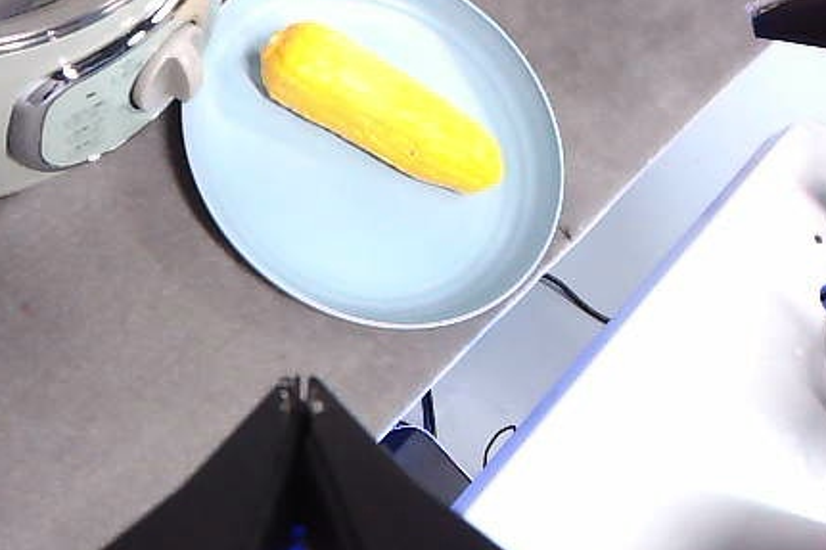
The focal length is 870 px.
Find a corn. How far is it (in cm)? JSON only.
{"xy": [317, 71], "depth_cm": 40.9}
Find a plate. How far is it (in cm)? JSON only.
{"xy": [376, 248], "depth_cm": 42.2}
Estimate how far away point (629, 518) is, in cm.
41.9
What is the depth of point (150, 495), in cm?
36.2
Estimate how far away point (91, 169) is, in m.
0.40
